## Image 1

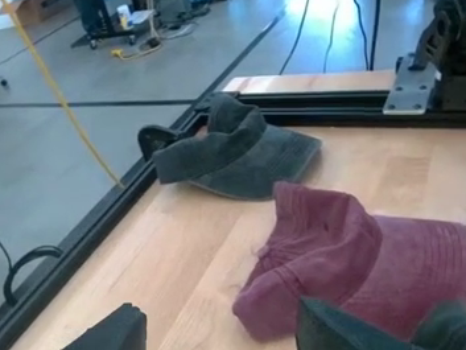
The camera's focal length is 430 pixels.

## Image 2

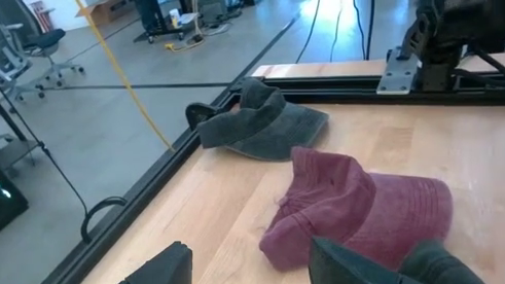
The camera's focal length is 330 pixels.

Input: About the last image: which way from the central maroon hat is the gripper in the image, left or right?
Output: Left.
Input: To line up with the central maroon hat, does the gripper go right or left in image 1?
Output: Right.
